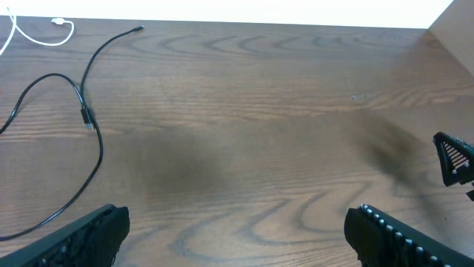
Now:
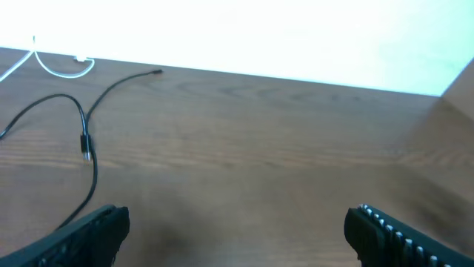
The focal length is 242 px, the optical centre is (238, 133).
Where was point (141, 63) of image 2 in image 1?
[120, 19]
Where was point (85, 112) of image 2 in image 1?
[78, 83]
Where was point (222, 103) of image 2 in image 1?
[204, 59]
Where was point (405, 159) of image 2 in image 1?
[373, 102]
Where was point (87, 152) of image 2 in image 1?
[90, 123]
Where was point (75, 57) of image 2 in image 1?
[52, 19]
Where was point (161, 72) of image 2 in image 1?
[142, 28]
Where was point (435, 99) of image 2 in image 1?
[421, 33]
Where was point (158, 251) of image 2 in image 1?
[160, 197]
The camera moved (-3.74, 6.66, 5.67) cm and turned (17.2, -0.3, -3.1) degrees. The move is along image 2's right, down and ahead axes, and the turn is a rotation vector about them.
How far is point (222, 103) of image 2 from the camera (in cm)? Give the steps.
Match in image 1: (204, 59)
Lens distortion: small
Corrected for the turn = (204, 59) rotated by (-17.2, 0.3, 3.1) degrees = (209, 132)
Parallax in y = 132 − 103 = 29 px
Pixels from centre = 132 − 133 = -1 px
Depth = (focal length × move down − pixels from centre × move ahead) / parallax = (242 × 6.66 − (-1) × 5.67) / 29 = (1611.72 − (-5.67)) / 29 = 1617.39 / 29 = 55.8 cm
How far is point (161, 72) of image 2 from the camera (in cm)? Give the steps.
Match in image 1: (142, 28)
Lens distortion: small
Corrected for the turn = (142, 28) rotated by (-17.2, 0.3, 3.1) degrees = (155, 102)
Parallax in y = 102 − 72 = 30 px
Pixels from centre = 102 − 133 = -31 px
Depth = (focal length × move down − pixels from centre × move ahead) / parallax = (242 × 6.66 − (-31) × 5.67) / 30 = (1611.72 − (-175.77)) / 30 = 1787.49 / 30 = 59.6 cm
